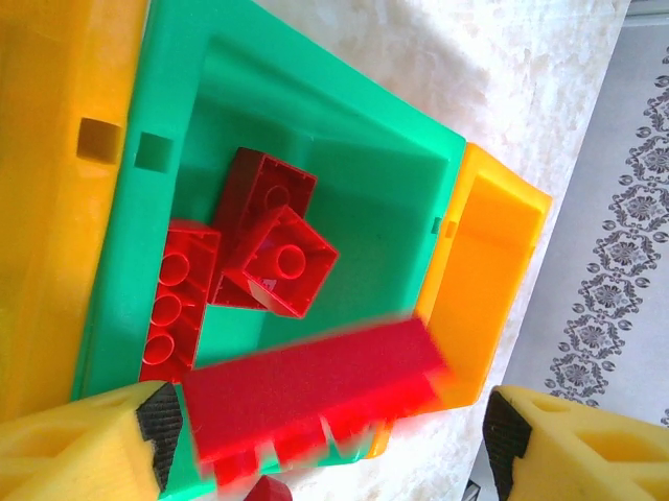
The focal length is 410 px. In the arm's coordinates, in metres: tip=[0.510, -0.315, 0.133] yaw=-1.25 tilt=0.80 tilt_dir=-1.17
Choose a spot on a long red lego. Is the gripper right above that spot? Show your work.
Long red lego: at (314, 402)
Going straight down, the gripper lands at: (312, 390)
Gap right in the picture ≈ -0.001 m
Gap up in the picture ≈ -0.002 m
Picture right, in the arm's axes = (cos(yaw), sin(yaw)) = (cos(-1.25), sin(-1.25)) = (0.315, -0.949)
Picture up, in the arm's axes = (-sin(yaw), cos(yaw)) = (0.949, 0.315)
Move = gap right × picture right + gap up × picture up = -0.001 × (0.315, -0.949) + (-0.002) × (0.949, 0.315) = (-0.002, 0.000) m
Goal = tip + move = (0.510, -0.315) + (-0.002, 0.000) = (0.508, -0.315) m
Distance to move = √((-0.002)² + 0.000²) = 0.002 m
Lined up (within 0.02 m)? 0.002 < 0.02, so yes
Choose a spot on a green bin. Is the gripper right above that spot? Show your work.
Green bin: at (376, 230)
Going straight down, the gripper lands at: (312, 390)
Gap right in the picture ≈ 0.076 m
Gap up in the picture ≈ 0.011 m
Picture right, in the arm's axes = (cos(yaw), sin(yaw)) = (cos(-1.25), sin(-1.25)) = (0.315, -0.949)
Picture up, in the arm's axes = (-sin(yaw), cos(yaw)) = (0.949, 0.315)
Move = gap right × picture right + gap up × picture up = 0.076 × (0.315, -0.949) + 0.011 × (0.949, 0.315) = (0.034, -0.069) m
Goal = tip + move = (0.510, -0.315) + (0.034, -0.069) = (0.544, -0.384) m
Distance to move = √(0.034² + (-0.069)²) = 0.077 m
Lined up (within 0.02 m)? 0.077 ≥ 0.02, so no
